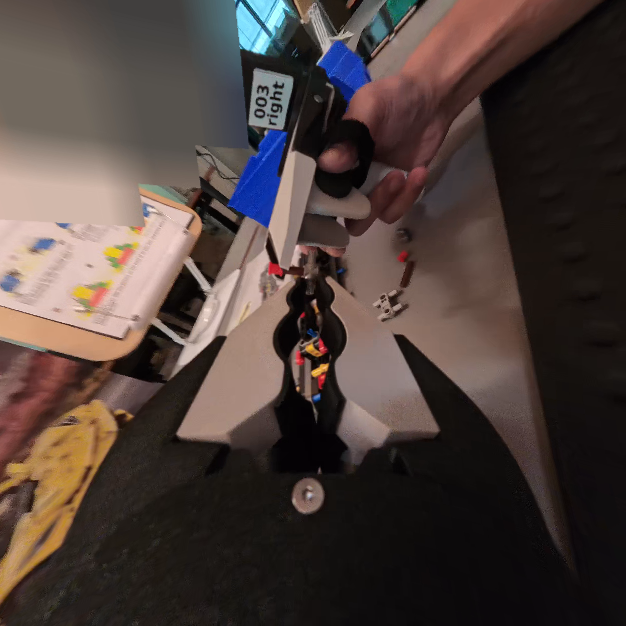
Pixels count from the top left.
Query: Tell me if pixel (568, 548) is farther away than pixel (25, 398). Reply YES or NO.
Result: NO
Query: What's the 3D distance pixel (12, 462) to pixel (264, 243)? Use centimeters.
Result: Approximately 48.5 cm
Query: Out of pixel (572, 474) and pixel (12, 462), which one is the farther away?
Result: Pixel (12, 462)
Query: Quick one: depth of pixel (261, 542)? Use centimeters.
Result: Approximately 4.4 cm
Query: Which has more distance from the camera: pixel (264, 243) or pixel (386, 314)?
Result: Pixel (264, 243)
